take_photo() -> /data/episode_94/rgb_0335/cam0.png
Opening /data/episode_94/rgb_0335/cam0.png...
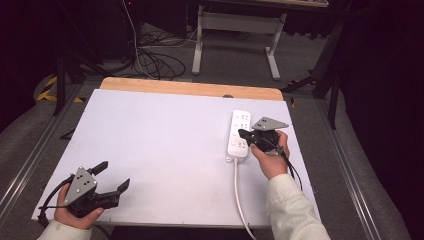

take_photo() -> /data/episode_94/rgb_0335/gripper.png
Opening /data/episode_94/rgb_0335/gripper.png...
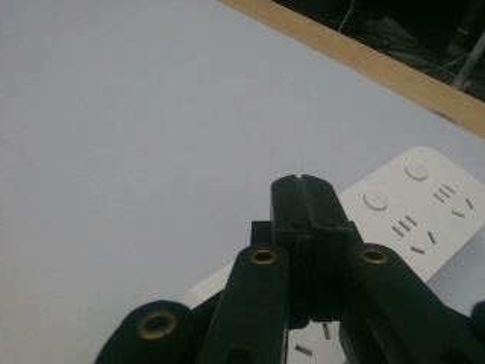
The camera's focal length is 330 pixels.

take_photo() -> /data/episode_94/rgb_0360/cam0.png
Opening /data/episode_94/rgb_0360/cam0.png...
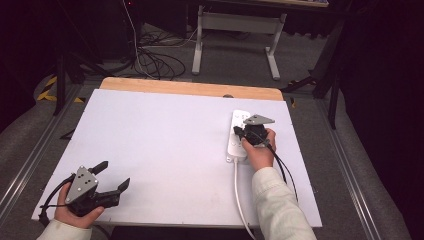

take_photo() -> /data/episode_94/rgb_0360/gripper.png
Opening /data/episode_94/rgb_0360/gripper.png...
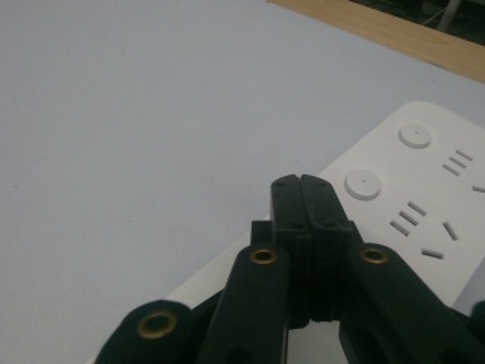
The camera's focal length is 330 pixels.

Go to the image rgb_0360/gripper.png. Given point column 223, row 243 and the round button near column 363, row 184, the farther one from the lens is point column 223, row 243.
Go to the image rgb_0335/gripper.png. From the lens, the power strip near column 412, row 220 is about 7.3 in away.
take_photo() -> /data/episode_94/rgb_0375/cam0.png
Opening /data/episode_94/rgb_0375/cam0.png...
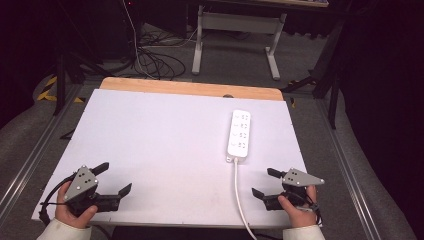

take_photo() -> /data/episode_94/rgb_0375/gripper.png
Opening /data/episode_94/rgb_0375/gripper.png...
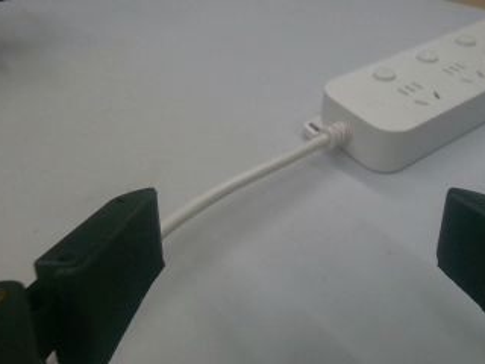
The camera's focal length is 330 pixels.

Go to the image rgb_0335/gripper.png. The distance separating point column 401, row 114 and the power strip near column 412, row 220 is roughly 5.9 in.
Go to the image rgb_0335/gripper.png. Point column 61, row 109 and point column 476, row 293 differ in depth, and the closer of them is point column 476, row 293.
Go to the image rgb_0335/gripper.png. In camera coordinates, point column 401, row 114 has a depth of 11.7 in.
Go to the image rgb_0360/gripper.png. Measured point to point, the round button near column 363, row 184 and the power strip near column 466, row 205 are 1.7 in apart.
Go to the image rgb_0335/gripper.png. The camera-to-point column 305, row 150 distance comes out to 10.3 in.
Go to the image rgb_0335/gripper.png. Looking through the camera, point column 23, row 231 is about 8.2 in away.
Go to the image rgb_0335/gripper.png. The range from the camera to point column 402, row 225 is 7.2 in.
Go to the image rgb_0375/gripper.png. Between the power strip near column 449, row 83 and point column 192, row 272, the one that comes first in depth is point column 192, row 272.
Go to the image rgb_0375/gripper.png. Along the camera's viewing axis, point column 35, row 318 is 2.2 in out.
